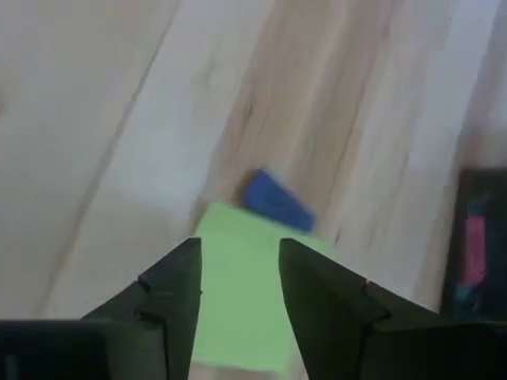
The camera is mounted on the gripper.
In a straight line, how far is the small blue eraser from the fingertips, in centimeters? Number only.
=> 6.6
